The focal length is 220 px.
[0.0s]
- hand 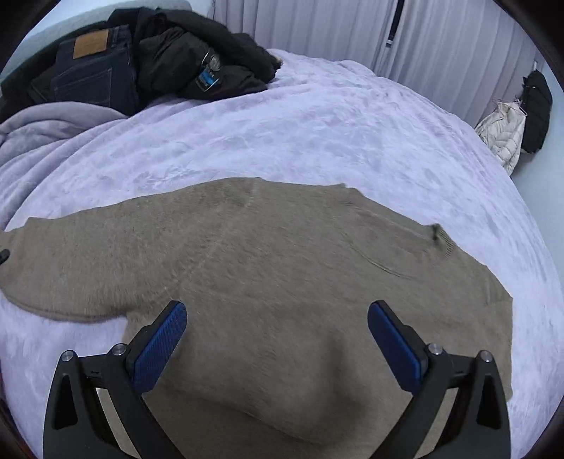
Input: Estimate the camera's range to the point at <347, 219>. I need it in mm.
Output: about 208 mm
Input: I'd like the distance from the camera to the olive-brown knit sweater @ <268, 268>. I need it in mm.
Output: about 165 mm
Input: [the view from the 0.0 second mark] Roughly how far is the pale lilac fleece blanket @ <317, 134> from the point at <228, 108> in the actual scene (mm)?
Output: about 191 mm
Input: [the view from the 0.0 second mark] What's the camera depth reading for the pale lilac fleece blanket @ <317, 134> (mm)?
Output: about 300 mm
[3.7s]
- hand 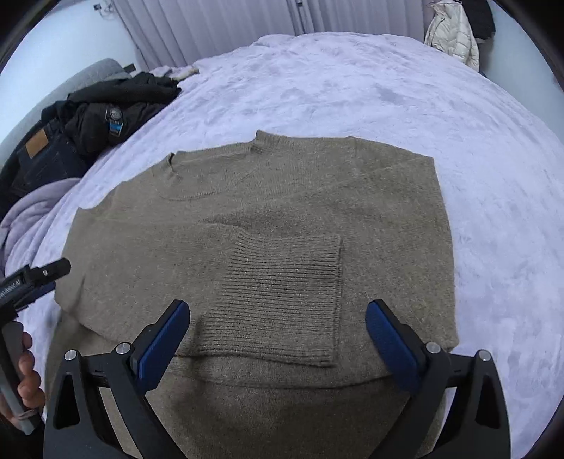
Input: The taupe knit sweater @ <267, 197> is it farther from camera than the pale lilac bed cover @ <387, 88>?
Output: no
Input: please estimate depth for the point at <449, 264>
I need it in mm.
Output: about 104 mm
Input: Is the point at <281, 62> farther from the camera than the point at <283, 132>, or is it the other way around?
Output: the point at <281, 62>
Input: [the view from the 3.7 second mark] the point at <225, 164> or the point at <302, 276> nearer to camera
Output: the point at <302, 276>
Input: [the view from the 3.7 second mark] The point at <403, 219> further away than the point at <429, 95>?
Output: no
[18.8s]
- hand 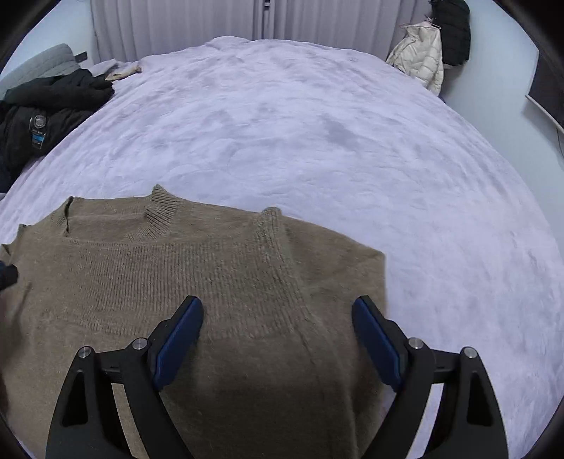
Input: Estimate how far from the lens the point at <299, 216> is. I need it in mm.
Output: about 158 mm
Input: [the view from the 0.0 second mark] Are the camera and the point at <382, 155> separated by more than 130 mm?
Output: yes
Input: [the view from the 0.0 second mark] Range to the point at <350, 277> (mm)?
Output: about 174 mm
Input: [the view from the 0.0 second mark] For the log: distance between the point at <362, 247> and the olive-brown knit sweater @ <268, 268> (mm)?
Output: about 93 mm
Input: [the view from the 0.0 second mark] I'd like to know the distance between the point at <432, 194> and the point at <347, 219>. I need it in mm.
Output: about 187 mm
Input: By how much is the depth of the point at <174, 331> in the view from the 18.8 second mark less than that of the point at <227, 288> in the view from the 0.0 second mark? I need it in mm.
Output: 70 mm
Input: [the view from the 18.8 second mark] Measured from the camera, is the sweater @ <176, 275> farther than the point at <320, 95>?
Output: no
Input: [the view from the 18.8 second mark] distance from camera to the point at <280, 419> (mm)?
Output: about 81 mm
